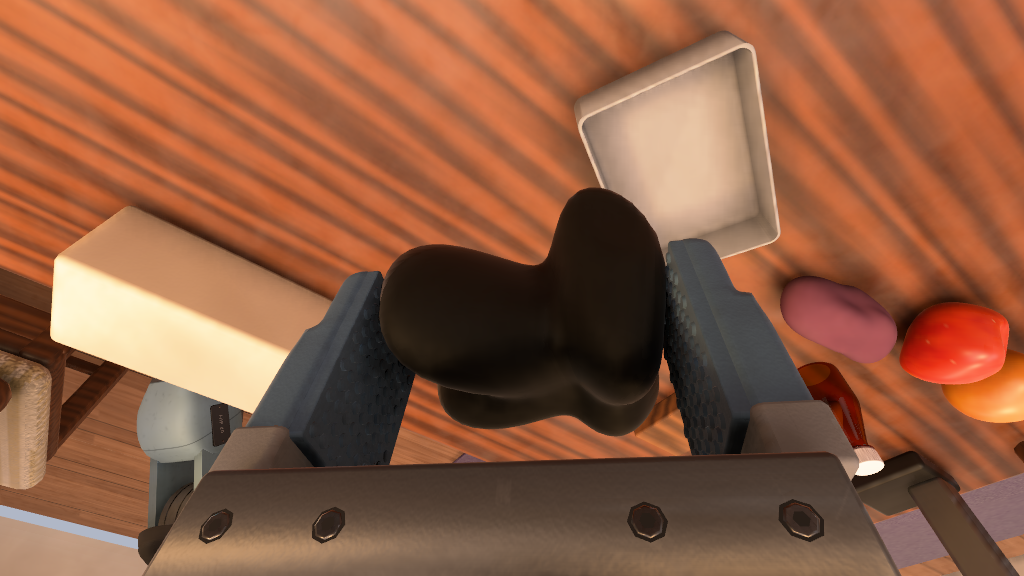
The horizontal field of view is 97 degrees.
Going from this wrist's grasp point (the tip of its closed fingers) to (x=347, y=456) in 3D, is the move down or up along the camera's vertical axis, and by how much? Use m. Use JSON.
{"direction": "down", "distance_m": 0.032}

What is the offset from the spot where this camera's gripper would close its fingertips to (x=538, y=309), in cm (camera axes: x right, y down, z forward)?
(0.2, 0.0, -1.5)

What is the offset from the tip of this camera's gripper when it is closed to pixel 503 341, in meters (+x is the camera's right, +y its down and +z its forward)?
(-0.006, 0.007, -0.023)

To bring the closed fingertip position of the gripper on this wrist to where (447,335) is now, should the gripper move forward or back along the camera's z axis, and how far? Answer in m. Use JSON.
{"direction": "back", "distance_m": 0.029}

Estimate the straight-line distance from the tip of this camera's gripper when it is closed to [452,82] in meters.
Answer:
0.31

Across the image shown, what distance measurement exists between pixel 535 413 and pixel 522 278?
0.04 meters

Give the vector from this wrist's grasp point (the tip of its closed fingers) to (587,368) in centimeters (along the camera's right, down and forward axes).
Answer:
(1.3, 1.3, -2.4)

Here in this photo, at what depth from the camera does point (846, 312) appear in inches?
17.88

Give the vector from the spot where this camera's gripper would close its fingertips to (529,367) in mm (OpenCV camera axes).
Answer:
(0, 14, -18)

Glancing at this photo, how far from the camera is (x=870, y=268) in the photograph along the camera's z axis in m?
0.48

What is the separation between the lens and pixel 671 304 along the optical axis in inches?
4.44

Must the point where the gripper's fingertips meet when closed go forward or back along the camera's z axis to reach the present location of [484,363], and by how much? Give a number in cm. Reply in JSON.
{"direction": "back", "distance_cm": 2.6}

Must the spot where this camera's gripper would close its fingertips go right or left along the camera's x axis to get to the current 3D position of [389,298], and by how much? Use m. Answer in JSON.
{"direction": "left", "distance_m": 0.033}

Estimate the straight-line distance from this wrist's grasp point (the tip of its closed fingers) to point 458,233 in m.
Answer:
0.35

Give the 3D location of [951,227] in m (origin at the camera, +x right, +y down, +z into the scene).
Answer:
(0.436, -0.060, 0.449)

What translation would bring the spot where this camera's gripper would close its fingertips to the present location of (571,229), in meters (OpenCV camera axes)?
(0.012, -0.022, -0.009)

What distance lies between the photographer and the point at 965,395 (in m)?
0.53

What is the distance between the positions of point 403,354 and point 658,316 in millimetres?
60

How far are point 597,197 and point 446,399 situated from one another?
0.08m

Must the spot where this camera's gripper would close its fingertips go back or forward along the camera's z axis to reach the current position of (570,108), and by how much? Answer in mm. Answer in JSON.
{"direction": "forward", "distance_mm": 258}
